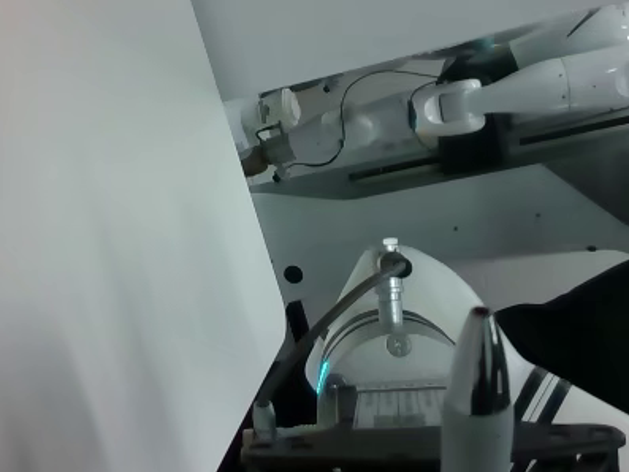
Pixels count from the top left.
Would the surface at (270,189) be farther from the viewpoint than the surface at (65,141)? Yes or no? yes
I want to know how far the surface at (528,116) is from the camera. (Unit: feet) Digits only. 6
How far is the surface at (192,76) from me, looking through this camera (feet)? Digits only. 2
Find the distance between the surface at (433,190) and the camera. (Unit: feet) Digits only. 7
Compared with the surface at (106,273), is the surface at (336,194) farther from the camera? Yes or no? yes
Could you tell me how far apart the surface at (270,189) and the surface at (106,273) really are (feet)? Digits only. 5
